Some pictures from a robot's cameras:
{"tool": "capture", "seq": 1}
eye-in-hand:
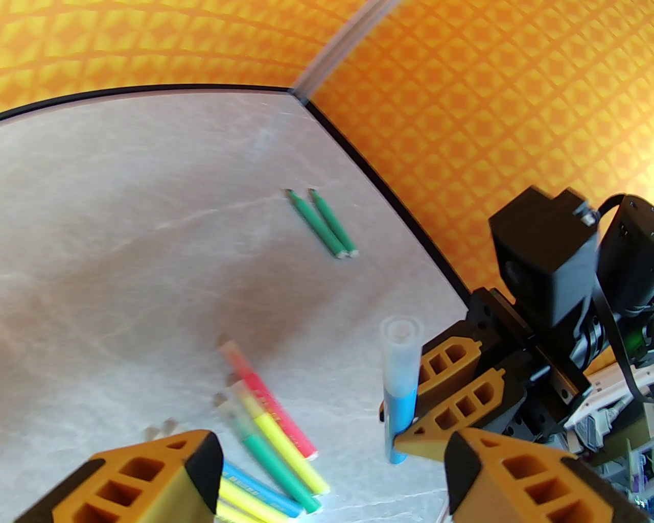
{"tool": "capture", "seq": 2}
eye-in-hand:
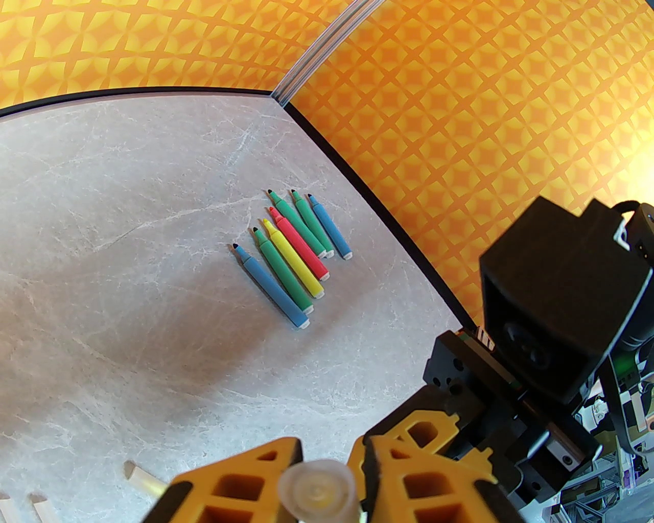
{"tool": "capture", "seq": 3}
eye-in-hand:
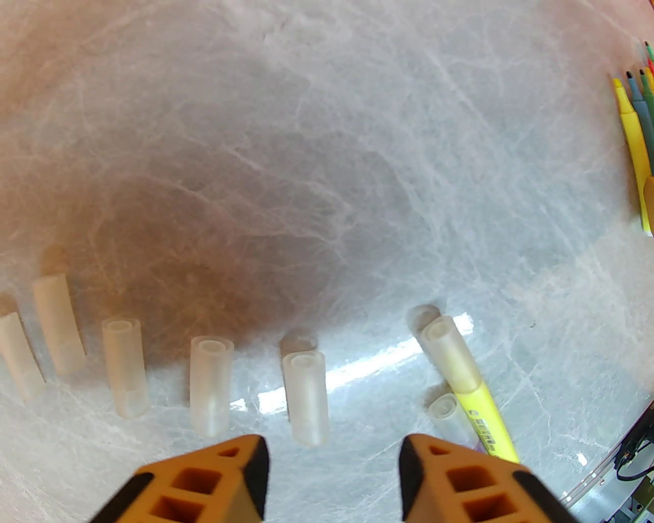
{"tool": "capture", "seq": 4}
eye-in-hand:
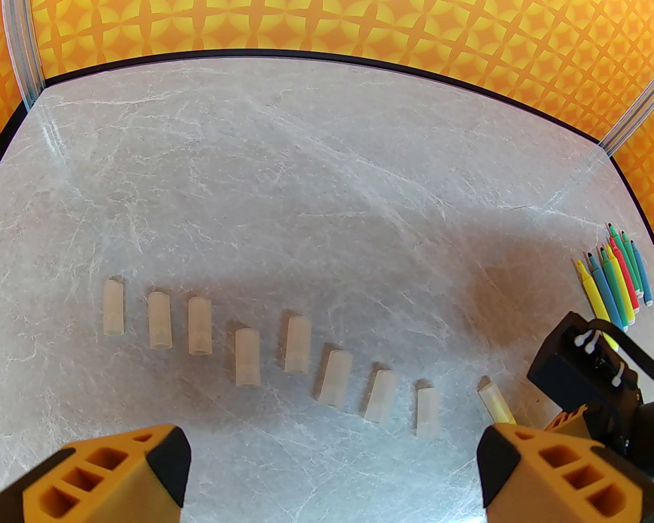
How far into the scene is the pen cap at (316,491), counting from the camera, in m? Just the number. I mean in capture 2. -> 0.060
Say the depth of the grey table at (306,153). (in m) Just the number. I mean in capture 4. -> 0.305
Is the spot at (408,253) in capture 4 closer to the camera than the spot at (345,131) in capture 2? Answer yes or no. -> yes
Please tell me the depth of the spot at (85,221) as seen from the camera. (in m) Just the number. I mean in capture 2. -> 0.265
